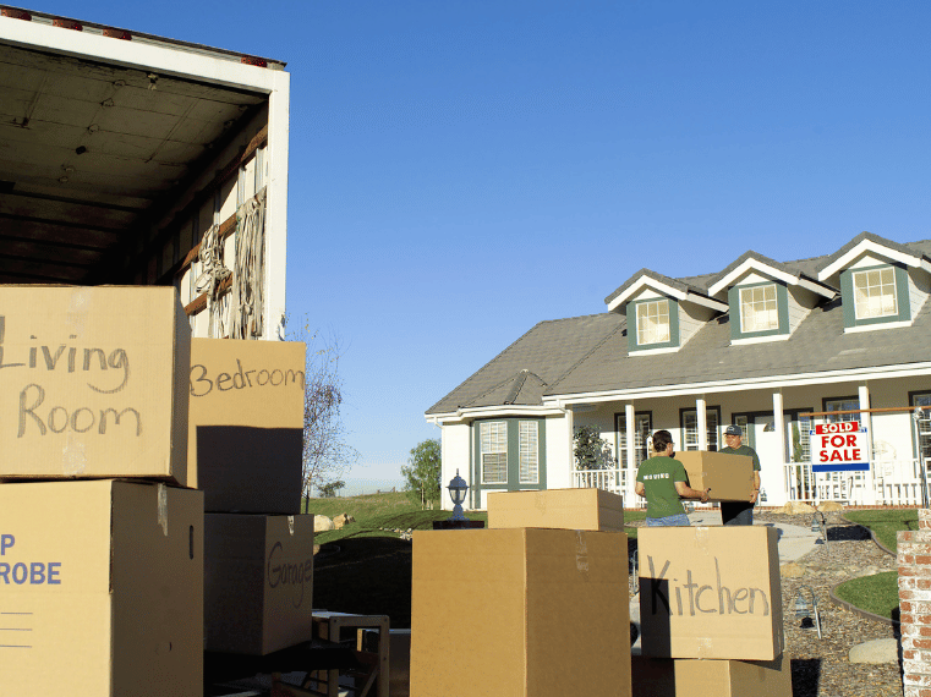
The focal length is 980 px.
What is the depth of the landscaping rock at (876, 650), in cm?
639.8
